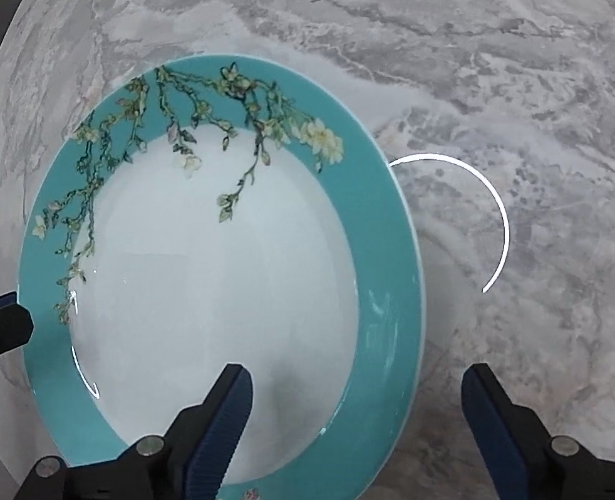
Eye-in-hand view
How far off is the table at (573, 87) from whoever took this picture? 5.4 inches.
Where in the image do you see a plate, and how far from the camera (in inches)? (230, 288), 6.6 inches
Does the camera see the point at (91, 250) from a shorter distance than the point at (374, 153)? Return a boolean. False
